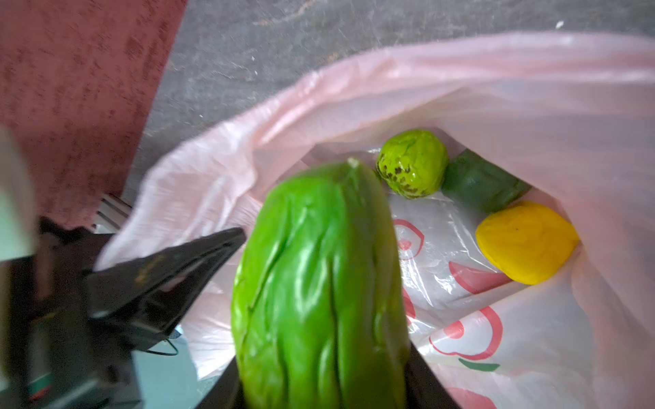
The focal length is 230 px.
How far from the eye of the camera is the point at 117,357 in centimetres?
10.9

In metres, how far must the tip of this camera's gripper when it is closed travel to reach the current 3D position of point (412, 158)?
0.195

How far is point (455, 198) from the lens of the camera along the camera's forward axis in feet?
0.817

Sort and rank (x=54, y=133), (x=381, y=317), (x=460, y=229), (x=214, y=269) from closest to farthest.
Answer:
(x=381, y=317)
(x=214, y=269)
(x=460, y=229)
(x=54, y=133)

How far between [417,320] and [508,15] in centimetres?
36.0

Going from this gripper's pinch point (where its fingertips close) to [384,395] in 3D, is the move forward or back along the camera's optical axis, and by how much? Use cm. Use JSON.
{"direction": "back", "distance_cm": 3.5}

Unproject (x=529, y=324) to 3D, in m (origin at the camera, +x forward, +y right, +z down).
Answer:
(0.207, 0.186, 0.106)

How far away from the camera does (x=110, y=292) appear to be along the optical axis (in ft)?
0.363

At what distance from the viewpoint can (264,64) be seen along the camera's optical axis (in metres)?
0.407

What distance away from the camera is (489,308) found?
219 mm

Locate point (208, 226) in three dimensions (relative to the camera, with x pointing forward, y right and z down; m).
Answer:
(0.150, -0.075, 0.017)

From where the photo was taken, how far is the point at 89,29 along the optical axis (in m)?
0.437

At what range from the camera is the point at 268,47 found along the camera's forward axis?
40.9 centimetres

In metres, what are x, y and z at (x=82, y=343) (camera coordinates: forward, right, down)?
(0.098, -0.103, 0.058)

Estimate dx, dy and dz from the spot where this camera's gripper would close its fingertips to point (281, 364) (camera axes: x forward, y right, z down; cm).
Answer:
(-3.9, -0.9, -1.3)

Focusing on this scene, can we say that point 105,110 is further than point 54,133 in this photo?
Yes

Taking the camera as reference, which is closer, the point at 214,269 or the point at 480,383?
the point at 214,269

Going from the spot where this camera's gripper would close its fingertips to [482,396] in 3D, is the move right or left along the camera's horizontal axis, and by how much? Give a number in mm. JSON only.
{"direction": "right", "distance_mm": 137}

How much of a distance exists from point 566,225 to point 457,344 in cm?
13.7

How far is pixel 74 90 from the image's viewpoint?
0.444 metres

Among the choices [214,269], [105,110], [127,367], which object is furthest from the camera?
[105,110]

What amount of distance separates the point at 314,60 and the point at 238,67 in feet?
0.512

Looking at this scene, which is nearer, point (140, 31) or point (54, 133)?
point (54, 133)

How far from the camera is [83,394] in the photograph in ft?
0.301

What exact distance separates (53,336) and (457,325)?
11.30 inches

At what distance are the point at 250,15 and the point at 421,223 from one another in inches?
18.26

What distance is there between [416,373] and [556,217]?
0.223 metres
